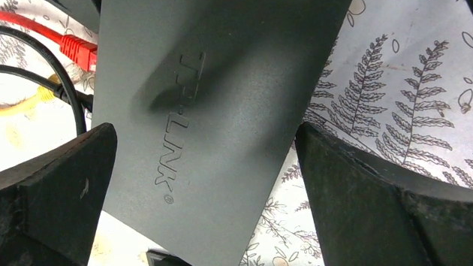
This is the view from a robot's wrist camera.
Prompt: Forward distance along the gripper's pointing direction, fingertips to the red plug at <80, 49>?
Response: 1.7 in

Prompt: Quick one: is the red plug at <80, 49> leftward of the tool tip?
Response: Yep

